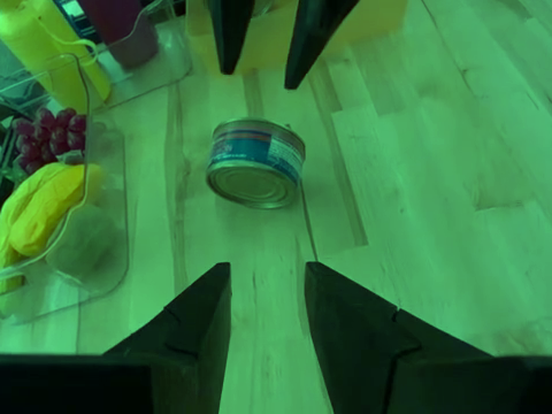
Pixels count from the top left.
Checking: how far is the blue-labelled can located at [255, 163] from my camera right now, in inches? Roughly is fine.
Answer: 11 in
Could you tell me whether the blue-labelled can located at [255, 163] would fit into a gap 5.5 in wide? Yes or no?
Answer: yes
